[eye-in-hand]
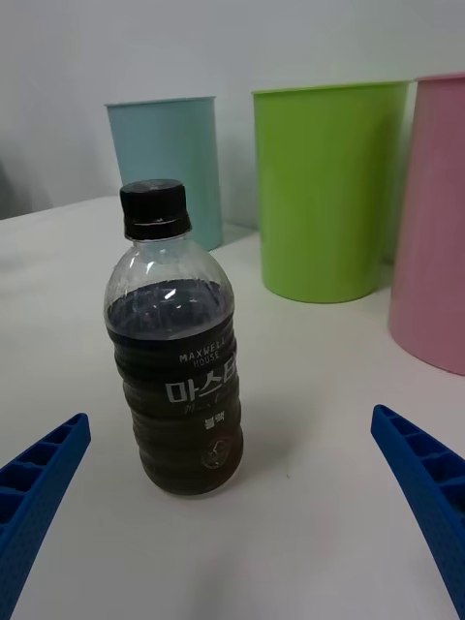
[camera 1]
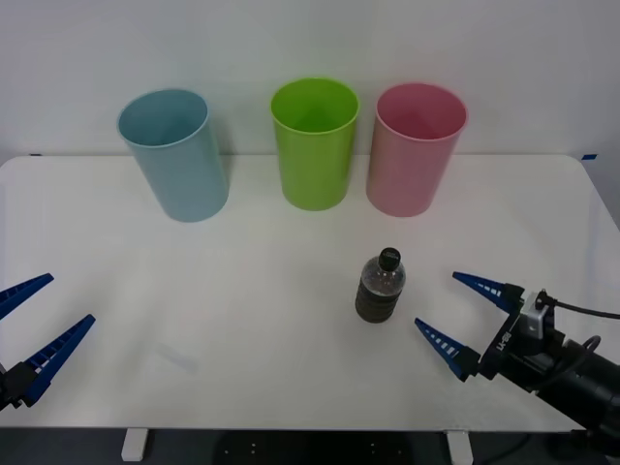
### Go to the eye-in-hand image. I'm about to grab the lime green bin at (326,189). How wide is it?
Around 14.6 centimeters, I'd say.

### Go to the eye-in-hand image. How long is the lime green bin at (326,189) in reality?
Somewhere around 22.1 centimeters.

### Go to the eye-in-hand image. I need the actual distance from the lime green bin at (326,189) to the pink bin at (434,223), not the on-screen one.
roughly 12.1 centimeters

